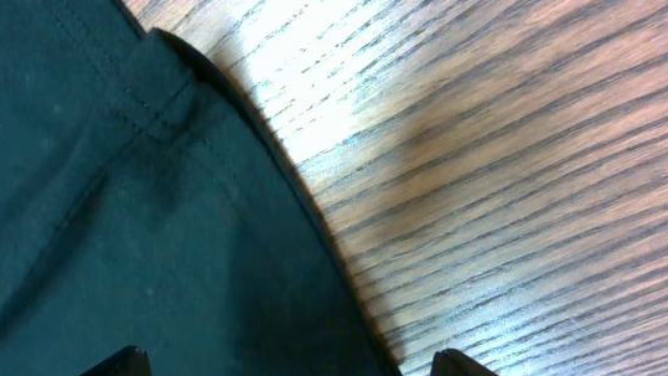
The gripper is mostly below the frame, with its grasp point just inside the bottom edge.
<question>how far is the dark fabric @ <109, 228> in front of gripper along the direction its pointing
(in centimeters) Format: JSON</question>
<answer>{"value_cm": 6.3}</answer>
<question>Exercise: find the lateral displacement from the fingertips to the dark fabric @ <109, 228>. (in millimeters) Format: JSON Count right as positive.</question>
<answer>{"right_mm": -68}</answer>
